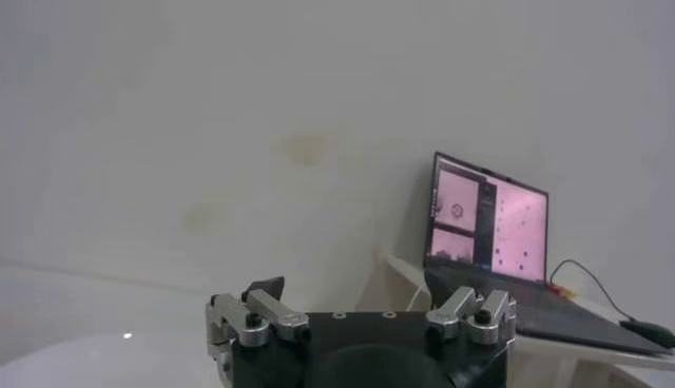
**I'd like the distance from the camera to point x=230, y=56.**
24.9 in

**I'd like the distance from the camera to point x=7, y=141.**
21.5 in

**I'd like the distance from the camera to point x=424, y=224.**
32.3 in

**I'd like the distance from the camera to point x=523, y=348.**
18.4 in

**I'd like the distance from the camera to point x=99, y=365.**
15.1 in

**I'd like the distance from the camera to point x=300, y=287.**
28.9 in

